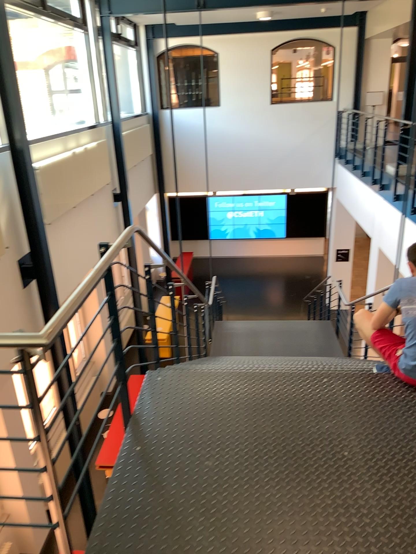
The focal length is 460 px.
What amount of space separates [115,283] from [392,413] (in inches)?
63.1

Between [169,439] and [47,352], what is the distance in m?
0.94

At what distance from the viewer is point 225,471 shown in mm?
2072

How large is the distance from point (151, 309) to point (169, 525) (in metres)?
1.79

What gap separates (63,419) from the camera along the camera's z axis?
1.80 metres

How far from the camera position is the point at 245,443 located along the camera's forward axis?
2236 mm

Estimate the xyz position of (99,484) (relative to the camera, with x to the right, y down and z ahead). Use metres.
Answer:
(-0.47, 0.94, 2.03)

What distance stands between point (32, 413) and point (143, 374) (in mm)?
1482

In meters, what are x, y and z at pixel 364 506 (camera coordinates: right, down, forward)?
(0.64, 0.96, 1.87)

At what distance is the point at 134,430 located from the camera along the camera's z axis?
2361mm

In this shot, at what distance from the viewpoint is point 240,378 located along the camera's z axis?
2754mm

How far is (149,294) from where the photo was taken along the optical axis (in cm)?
338

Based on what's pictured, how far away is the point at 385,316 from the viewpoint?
2701 millimetres

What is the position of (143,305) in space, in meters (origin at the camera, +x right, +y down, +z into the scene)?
(-0.45, 0.24, 3.25)

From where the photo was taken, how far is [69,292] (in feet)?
6.25

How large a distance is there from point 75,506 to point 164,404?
0.80 metres

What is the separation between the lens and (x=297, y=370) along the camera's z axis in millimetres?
2883

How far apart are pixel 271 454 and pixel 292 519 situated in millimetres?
355
